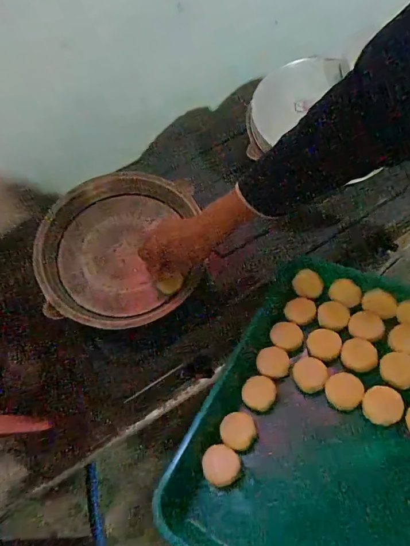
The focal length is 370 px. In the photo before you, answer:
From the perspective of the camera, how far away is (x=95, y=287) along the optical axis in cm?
56.1

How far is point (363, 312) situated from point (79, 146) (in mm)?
711

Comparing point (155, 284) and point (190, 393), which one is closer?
point (155, 284)

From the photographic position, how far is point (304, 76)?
0.66 meters

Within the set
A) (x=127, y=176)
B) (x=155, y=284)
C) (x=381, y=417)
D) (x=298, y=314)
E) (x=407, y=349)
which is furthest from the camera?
(x=127, y=176)

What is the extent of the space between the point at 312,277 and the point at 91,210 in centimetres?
36.0

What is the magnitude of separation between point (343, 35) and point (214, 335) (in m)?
0.94

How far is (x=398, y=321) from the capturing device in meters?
0.44

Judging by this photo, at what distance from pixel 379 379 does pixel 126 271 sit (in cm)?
37.3

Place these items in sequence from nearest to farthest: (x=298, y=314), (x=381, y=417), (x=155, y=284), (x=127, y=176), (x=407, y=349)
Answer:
(x=381, y=417) → (x=407, y=349) → (x=298, y=314) → (x=155, y=284) → (x=127, y=176)

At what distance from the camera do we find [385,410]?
38.4 centimetres

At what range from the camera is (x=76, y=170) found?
89.5cm

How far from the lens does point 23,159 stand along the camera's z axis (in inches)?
32.61

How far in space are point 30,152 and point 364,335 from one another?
0.77 meters

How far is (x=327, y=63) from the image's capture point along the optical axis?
0.65 m

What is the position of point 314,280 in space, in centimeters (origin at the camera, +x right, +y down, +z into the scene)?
(14.5, 1.0, 49.0)

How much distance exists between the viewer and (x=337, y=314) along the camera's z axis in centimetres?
46.8

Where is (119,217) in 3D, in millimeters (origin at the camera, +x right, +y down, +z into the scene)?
(-139, -91, 604)

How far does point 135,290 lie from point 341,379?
12.26 inches

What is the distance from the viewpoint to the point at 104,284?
56.5 cm

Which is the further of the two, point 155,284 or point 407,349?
point 155,284

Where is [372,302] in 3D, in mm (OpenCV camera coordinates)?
(205, 36, 455)

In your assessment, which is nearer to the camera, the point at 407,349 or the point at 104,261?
the point at 407,349
